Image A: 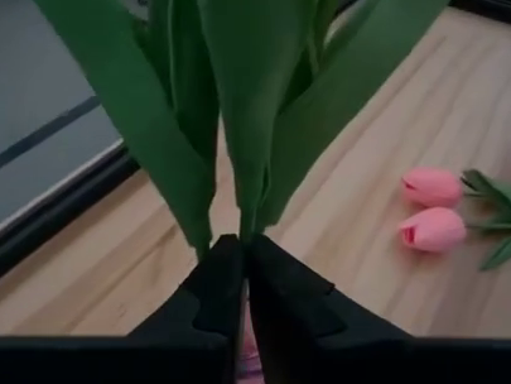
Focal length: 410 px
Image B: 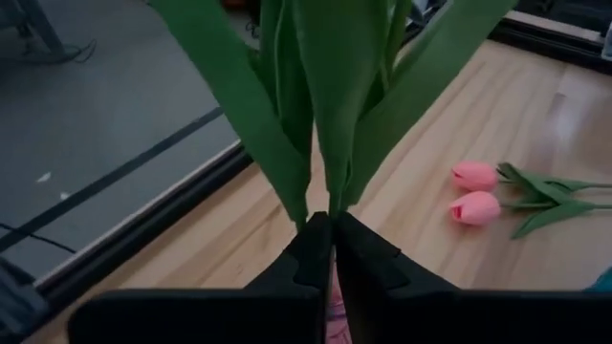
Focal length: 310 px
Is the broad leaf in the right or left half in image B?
Right

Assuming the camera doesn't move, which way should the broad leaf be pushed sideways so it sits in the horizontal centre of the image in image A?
Left

